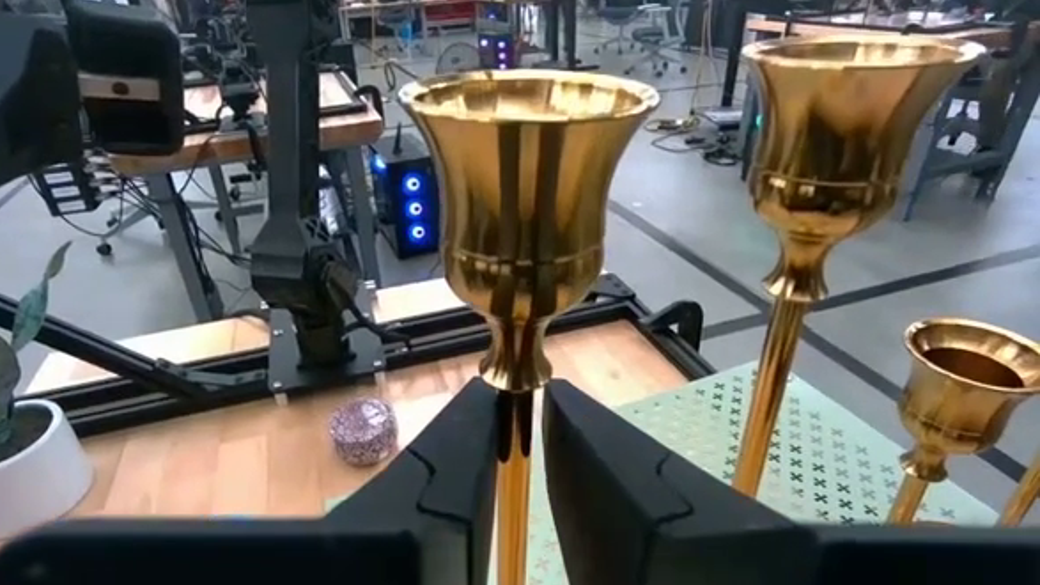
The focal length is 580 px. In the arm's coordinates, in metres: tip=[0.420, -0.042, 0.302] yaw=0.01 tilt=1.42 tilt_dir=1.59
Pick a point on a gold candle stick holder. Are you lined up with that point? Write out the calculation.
Gold candle stick holder: pixel (853, 87)
Where the gripper would land, going straight down: below the image
Offset right in the image ≈ 0.056 m
Offset up in the image ≈ 0.010 m
Image right, in the arm's axes = (cos(yaw), sin(yaw)) = (cos(0.01), sin(0.01)) = (1.000, 0.010)
Image up, in the arm's axes = (-sin(yaw), cos(yaw)) = (-0.010, 1.000)
Move = offset right × image right + offset up × image up = 0.056 × (1.000, 0.010) + 0.010 × (-0.010, 1.000) = (0.056, 0.011) m
Target = tip + move = (0.420, -0.042) + (0.056, 0.011) = (0.476, -0.031) m
Distance to move = √(0.056² + 0.011²) = 0.057 m
Lined up (within 0.02 m)? 0.057 ≥ 0.02, so no
